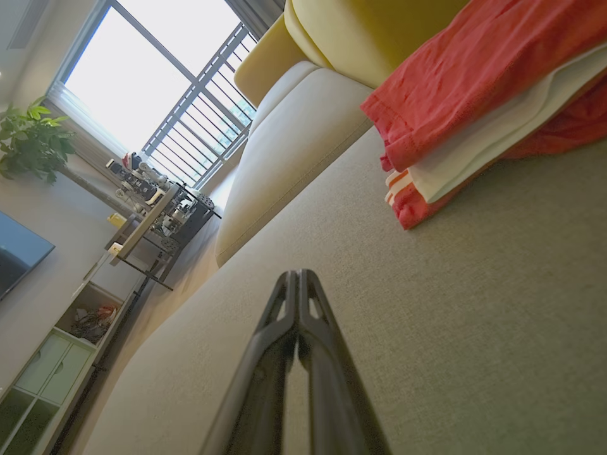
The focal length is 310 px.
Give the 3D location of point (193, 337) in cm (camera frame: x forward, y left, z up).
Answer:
(40.1, 14.6, -14.6)

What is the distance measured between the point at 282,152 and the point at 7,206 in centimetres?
310.9

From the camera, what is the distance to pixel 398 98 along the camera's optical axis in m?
0.27

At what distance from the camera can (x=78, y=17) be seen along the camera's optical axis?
10.262ft

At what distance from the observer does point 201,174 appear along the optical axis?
14.111 feet

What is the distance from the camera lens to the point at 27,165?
9.683 feet

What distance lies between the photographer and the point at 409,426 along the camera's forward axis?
6.14 inches

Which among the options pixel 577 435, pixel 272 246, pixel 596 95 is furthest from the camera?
pixel 272 246

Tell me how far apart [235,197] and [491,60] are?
79.2cm

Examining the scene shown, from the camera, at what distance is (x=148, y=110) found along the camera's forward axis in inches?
154.55

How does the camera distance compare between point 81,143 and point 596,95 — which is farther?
point 81,143

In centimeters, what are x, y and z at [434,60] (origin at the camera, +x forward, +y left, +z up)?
(24.8, -9.9, 12.7)

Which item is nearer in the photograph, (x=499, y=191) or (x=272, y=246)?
(x=499, y=191)

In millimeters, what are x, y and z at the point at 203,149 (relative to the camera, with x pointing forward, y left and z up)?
(4156, 1318, 1022)

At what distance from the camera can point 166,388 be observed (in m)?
0.36

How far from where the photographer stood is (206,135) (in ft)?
13.40

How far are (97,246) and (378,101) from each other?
136.89 inches

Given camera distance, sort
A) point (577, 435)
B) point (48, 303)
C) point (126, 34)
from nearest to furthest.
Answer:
point (577, 435) → point (48, 303) → point (126, 34)

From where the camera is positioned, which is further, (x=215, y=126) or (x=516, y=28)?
(x=215, y=126)

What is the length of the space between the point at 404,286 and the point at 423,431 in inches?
3.40

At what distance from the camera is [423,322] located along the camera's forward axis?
184mm

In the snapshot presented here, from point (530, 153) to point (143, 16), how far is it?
14.432ft

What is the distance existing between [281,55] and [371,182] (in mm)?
2725
